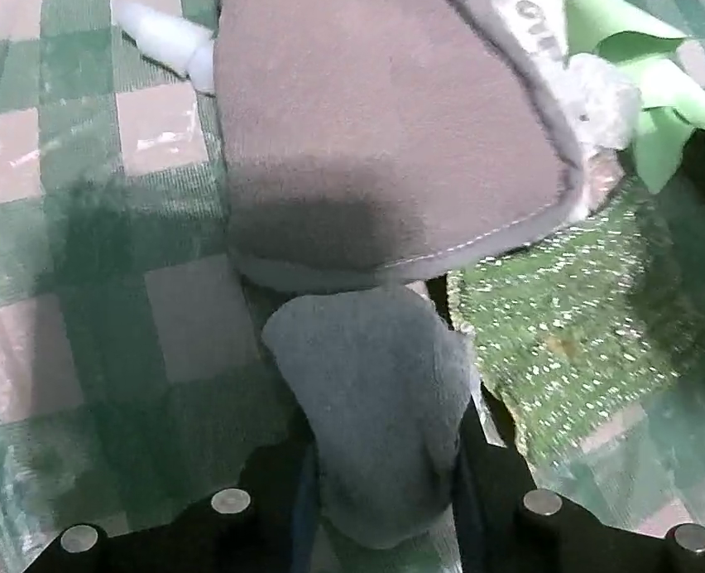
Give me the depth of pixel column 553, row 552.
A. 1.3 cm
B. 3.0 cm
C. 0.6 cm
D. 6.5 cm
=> D
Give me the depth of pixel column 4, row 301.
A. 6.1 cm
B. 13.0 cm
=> B
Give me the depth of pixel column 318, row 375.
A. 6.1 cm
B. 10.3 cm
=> B
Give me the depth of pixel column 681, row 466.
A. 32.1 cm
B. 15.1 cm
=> B
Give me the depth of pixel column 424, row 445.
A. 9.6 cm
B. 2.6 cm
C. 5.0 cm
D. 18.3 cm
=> A
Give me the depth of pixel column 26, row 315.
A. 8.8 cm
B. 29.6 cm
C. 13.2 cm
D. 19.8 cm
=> C
